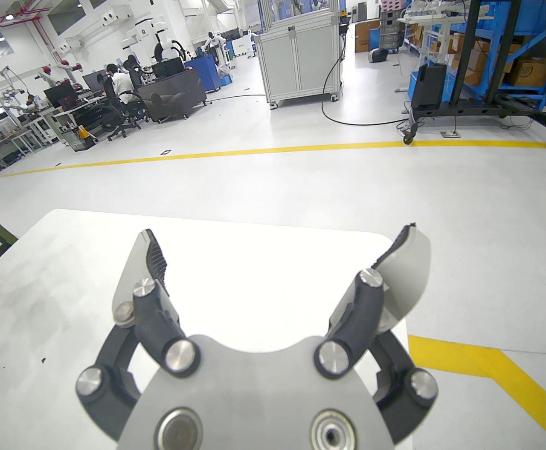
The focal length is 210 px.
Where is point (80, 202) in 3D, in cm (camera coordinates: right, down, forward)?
(-192.2, -13.9, 199.6)

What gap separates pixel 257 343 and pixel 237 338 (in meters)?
0.028

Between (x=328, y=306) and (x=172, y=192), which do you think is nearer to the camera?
(x=328, y=306)

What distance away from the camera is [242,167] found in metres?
1.847

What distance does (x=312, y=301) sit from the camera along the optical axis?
271mm

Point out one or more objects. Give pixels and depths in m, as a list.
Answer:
- glossy floor (299, 191): 1.435 m

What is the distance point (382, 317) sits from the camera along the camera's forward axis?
0.079 metres

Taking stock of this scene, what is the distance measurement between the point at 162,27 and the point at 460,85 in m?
3.216

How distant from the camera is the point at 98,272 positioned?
0.401 m

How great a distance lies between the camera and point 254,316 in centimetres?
27.5

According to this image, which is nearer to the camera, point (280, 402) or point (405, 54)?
point (280, 402)

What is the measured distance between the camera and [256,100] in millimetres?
3327

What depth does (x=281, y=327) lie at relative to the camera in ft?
0.842

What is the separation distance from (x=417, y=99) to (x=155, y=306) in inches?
80.61

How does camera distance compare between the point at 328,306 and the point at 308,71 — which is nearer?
the point at 328,306

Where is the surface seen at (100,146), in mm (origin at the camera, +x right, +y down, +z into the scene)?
(-2799, -1160, 3254)

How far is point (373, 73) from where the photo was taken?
3.211 m

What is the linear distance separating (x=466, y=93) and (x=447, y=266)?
192.3cm
